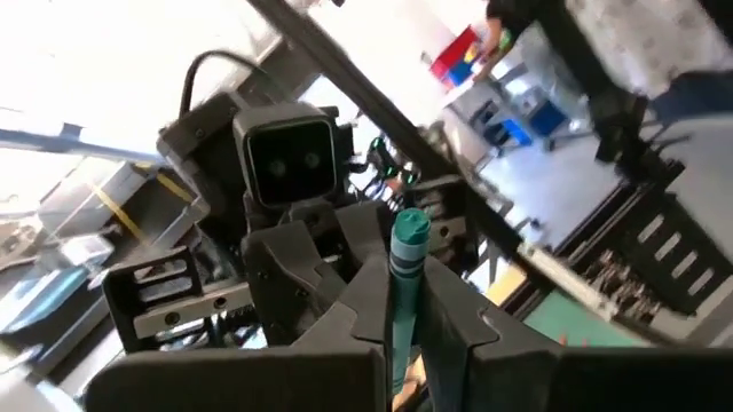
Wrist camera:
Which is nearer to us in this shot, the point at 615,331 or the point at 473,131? the point at 615,331
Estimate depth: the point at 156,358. 36 mm
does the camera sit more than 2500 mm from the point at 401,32 yes
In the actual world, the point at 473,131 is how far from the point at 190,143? 3439 mm
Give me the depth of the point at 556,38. 539 mm
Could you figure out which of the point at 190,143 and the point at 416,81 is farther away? the point at 416,81
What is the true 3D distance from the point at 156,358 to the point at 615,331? 516 mm
